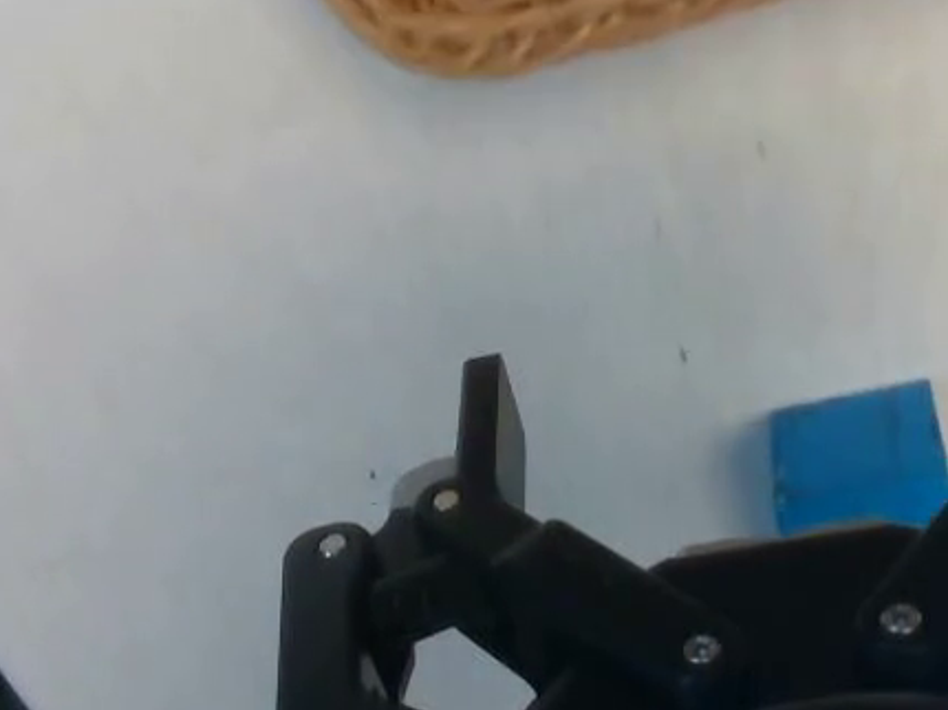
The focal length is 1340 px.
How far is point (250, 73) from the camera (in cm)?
36.6
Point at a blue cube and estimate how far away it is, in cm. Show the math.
Pixel: (854, 457)
Opposite edges: (771, 482), (944, 448)
Span in pixels = √((944 − 771)² + (482 − 448)²) = 176 px
Physical span ≈ 4.8 cm
Depth = focal length × physical span / span in pixels = 1340 × 4.8 / 176 = 36.5 cm
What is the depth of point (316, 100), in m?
0.368
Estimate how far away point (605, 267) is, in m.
0.391
